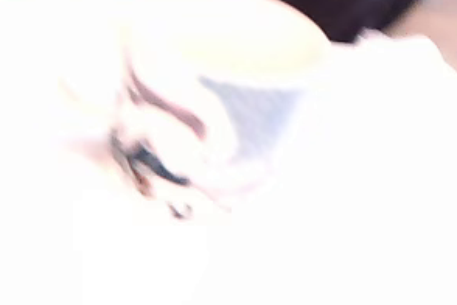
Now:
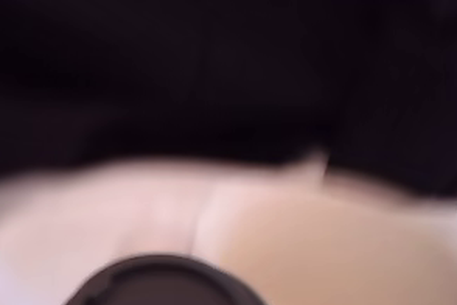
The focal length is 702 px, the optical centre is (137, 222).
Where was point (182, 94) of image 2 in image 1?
out of view
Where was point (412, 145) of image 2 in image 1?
out of view
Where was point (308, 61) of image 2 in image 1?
out of view
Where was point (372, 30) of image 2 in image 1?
out of view
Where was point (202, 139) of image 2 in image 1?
out of view
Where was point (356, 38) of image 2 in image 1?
out of view
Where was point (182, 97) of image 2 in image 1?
out of view
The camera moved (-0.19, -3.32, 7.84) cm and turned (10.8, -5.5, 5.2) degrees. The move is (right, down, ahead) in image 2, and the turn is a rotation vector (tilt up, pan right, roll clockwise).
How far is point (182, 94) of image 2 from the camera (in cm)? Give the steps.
Same point in image 1: out of view, so can't triangulate
Estimated depth ≈ 41.1 cm
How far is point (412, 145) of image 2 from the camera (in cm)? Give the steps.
Same point in image 1: out of view, so can't triangulate
Estimated depth ≈ 43.7 cm
